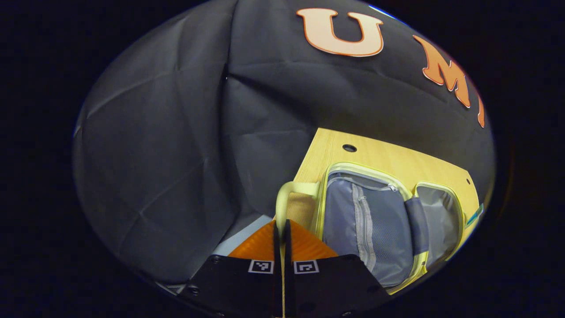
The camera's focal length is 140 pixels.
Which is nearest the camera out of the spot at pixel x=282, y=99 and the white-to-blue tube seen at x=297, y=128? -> not in this picture
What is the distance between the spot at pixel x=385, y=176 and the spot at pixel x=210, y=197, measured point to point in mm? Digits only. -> 686
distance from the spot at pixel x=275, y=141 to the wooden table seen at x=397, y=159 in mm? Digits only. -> 543
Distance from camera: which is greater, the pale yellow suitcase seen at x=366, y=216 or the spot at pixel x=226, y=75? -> spot at pixel x=226, y=75
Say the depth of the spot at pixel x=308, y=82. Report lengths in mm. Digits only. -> 443
